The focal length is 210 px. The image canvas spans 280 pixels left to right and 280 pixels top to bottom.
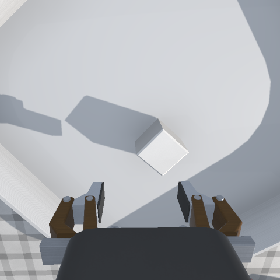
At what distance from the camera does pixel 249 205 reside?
242 mm

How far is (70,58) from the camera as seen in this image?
173 millimetres

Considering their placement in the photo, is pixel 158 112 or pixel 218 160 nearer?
pixel 158 112

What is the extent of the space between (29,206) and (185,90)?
0.175m

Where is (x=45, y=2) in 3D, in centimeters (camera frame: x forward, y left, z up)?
(15.7, 7.3, 10.5)

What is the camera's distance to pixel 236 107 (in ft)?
0.646

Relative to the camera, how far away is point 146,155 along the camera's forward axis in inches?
6.93

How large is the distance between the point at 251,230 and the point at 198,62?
0.585 ft

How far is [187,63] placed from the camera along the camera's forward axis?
0.592 feet

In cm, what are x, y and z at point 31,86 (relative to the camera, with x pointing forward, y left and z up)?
(18.0, 9.6, 4.7)

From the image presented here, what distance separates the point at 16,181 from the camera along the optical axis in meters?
0.189

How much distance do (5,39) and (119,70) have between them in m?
0.095

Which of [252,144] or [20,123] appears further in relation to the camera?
[252,144]

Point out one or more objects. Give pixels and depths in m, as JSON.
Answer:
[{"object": "tray", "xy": [124, 72], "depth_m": 0.180}, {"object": "block", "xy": [160, 147], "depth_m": 0.174}]

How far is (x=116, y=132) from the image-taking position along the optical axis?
20.0 cm

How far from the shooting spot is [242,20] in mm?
170
